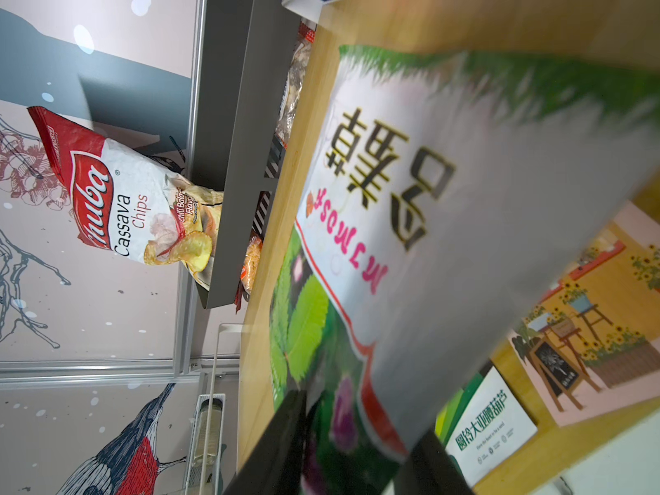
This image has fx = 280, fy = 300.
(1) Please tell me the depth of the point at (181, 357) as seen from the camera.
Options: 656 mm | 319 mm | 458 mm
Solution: 656 mm
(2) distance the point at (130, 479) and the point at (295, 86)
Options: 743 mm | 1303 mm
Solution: 743 mm
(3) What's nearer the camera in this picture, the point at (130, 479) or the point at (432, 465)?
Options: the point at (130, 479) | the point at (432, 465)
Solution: the point at (432, 465)
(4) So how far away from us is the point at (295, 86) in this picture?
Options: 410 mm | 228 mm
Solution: 228 mm
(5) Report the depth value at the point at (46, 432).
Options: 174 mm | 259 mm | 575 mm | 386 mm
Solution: 575 mm
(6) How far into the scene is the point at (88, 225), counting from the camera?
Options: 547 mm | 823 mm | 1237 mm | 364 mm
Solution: 364 mm
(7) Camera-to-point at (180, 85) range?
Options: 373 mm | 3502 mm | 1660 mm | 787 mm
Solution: 373 mm
